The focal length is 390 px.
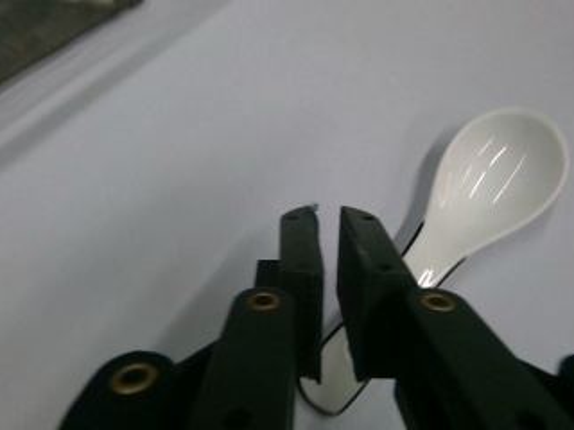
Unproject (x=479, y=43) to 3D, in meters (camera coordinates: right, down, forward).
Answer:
(0.102, -0.090, 0.202)

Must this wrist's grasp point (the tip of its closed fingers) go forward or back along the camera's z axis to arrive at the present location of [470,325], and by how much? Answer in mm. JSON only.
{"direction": "back", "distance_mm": 49}

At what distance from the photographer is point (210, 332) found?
0.12m

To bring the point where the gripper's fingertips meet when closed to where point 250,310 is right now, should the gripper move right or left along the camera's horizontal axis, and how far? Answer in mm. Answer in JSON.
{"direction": "left", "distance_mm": 18}

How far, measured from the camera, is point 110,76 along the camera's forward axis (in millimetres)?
168

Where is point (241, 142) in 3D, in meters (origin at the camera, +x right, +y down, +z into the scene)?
(-0.018, -0.029, 0.157)

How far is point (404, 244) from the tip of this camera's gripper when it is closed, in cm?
4.1

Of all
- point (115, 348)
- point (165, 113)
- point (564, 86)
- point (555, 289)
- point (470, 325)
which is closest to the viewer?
point (470, 325)

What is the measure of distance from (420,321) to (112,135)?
13.6cm

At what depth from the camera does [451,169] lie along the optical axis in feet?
0.49

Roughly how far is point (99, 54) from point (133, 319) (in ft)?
0.40

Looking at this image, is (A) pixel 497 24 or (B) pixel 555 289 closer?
(B) pixel 555 289

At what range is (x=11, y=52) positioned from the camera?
0.500 ft

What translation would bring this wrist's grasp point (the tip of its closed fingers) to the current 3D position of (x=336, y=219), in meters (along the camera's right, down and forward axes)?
(0.007, -0.005, 0.031)

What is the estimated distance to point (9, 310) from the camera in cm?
11.8

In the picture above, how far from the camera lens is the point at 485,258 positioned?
142mm

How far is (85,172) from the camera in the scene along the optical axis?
14.4 centimetres

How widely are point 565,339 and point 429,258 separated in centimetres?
5.3

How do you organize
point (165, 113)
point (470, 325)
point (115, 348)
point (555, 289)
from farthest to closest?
point (165, 113) > point (555, 289) > point (115, 348) > point (470, 325)

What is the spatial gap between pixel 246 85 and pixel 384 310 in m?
0.13

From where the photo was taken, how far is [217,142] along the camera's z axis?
156mm

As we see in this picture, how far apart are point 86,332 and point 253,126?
97 millimetres

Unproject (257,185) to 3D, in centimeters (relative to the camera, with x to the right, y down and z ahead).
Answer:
(-1.1, -1.1, 14.8)

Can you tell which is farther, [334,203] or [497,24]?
[497,24]

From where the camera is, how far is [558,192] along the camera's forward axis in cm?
16.0

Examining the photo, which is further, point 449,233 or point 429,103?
point 429,103

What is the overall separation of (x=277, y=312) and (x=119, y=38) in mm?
168
